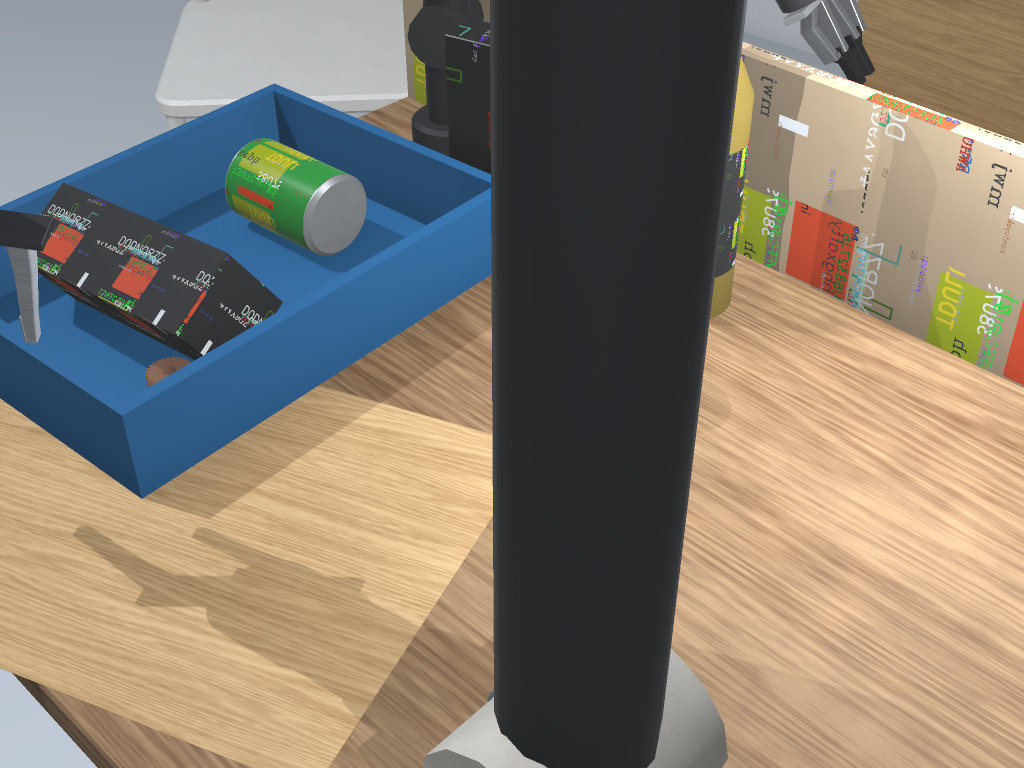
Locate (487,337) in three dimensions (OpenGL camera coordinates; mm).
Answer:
(-20, 37, -1086)

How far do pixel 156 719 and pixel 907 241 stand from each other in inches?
26.10

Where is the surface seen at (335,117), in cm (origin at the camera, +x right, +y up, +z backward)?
(-16.1, 24.3, -122.9)

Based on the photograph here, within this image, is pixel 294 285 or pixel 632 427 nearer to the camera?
pixel 632 427

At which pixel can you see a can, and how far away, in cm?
[296, 196], 113.5 cm

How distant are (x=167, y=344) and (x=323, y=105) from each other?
318mm

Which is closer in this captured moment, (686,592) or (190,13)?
(686,592)

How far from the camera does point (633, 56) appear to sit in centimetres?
33.4

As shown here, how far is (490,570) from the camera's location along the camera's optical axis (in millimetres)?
882

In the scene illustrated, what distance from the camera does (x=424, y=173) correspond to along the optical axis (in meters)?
1.18

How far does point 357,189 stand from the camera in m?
1.16

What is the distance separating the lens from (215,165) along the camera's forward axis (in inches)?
49.36

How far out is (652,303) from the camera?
38.3 centimetres

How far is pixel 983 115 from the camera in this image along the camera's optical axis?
271.8cm

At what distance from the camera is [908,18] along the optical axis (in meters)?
2.74

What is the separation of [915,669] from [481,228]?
50.6 cm

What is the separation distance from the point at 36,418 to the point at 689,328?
0.72m

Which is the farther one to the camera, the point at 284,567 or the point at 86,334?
the point at 86,334
